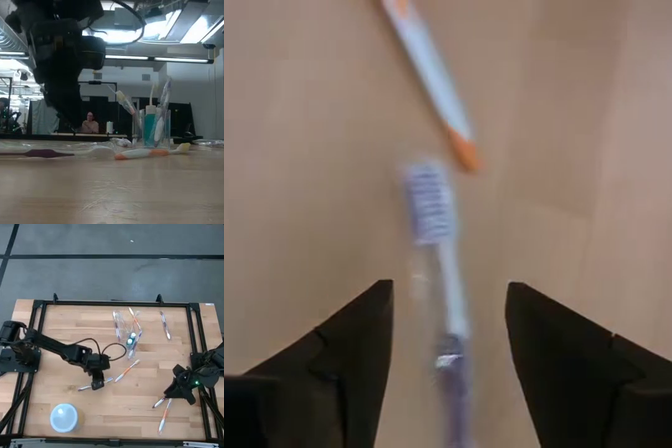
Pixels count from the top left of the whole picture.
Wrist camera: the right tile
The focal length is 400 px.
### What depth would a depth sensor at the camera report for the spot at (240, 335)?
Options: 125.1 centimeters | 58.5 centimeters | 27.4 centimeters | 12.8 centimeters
12.8 centimeters

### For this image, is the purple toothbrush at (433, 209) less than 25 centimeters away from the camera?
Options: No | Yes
Yes

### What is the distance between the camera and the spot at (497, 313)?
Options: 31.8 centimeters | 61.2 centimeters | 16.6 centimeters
16.6 centimeters

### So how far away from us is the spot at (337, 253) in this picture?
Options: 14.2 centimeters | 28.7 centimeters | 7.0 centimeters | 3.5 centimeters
14.2 centimeters

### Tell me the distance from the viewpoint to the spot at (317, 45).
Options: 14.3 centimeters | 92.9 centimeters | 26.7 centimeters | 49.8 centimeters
14.3 centimeters

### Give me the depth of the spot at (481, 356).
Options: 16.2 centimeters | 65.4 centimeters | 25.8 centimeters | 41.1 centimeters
16.2 centimeters

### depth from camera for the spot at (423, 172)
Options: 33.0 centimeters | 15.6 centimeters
15.6 centimeters

